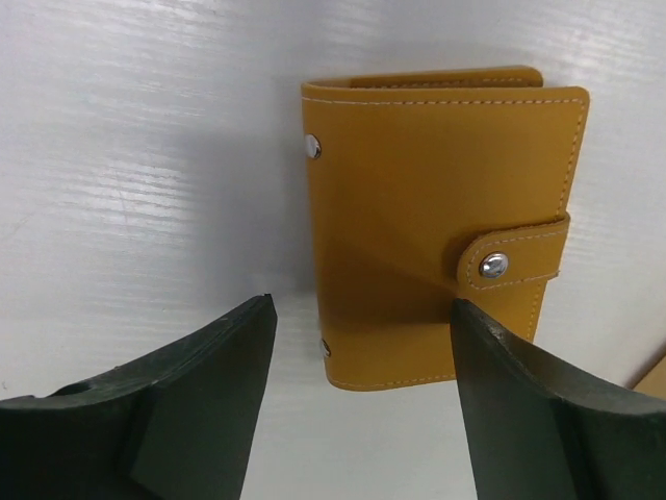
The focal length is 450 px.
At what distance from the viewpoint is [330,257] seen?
14.0 cm

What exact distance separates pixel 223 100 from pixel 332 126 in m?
0.03

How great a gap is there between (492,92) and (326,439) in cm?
15.6

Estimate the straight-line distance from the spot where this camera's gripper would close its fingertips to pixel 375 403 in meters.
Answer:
0.06

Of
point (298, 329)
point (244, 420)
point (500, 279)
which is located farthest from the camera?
point (298, 329)

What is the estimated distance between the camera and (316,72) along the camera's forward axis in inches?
5.00

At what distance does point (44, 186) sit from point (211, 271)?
0.169 ft

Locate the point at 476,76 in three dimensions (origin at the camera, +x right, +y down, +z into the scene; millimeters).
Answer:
(40, -49, 123)

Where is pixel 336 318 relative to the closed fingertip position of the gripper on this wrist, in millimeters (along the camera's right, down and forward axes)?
(-9, 4, 2)

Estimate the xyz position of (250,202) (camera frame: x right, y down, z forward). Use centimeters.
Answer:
(-2.5, -1.5, 14.3)

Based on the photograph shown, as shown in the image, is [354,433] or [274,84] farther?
[354,433]

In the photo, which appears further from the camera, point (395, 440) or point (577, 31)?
point (395, 440)

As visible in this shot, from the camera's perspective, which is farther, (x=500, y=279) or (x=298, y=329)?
(x=298, y=329)

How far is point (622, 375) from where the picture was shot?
0.20 meters

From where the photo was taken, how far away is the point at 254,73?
0.13 m

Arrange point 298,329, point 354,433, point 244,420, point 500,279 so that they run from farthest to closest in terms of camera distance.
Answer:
point 354,433, point 298,329, point 500,279, point 244,420

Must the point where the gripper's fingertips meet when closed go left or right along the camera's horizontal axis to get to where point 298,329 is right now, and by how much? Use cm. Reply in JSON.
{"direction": "left", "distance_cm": 2.3}

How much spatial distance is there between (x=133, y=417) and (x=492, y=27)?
12.8 cm

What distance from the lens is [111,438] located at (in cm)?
6.4

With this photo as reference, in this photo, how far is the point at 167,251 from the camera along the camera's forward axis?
148mm

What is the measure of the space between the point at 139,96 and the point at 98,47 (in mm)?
14

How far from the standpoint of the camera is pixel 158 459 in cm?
7.6

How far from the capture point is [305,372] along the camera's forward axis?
0.18 m

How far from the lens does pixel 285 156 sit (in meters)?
0.14

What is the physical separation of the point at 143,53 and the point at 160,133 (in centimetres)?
2.1

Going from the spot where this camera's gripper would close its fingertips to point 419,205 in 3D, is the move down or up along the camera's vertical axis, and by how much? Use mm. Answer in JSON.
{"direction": "up", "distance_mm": 31}

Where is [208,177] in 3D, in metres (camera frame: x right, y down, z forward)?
(-0.036, -0.021, 0.138)
